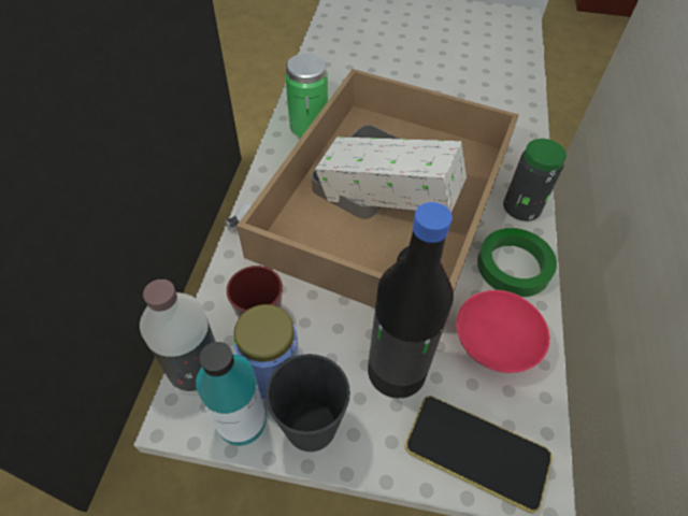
From where the picture was taken, the bottle at (412, 307) is about 49.4 cm away.
The phone at (481, 454) is at a depth of 60.6 cm.
The camera sees the jar at (305, 90) at a depth of 84.7 cm.
The spot at pixel (328, 371) is at a depth of 58.2 cm.
In this image, the depth of the spot at pixel (412, 515) is roughly 116.0 cm.
In the real scene, the phone at (481, 454) and the bottle at (412, 307) are separated by 23.1 cm, point to point.
The camera sees the spot at pixel (101, 286) at a depth of 106.4 cm.
